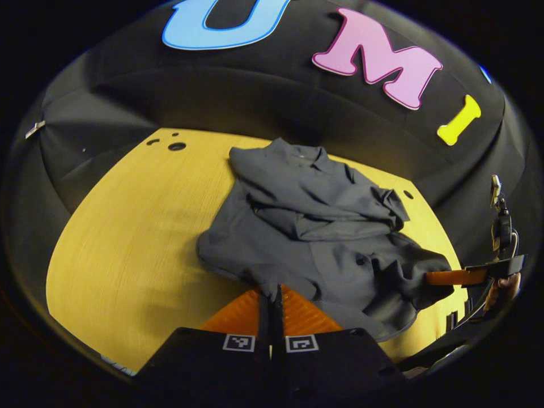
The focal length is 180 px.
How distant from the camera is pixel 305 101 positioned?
41.4 centimetres

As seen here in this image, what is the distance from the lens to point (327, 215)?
0.325 m

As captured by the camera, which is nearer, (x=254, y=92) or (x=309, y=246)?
(x=309, y=246)

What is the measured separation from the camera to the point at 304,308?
0.325 feet

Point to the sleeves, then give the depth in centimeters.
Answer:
[329, 218], 32.8 centimeters

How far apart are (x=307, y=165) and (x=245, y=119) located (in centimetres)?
24.7

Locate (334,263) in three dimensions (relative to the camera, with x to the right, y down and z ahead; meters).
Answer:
(0.108, 0.117, 0.285)

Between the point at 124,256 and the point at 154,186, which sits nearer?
the point at 124,256

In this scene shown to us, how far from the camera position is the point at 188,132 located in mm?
540

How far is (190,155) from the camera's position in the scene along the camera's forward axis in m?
0.446

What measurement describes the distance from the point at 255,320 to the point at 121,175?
0.476m

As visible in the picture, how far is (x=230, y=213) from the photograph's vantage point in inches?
12.27

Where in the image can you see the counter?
[136,226]

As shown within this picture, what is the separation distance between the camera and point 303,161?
52.9 cm

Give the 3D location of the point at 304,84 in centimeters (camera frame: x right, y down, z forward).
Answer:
(8.2, -34.4, 36.2)

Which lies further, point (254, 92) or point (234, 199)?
point (254, 92)

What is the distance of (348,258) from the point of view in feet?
0.958

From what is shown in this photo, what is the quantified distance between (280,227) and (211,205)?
0.138m

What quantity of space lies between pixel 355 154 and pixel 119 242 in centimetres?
73.8

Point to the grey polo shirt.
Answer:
(306, 226)
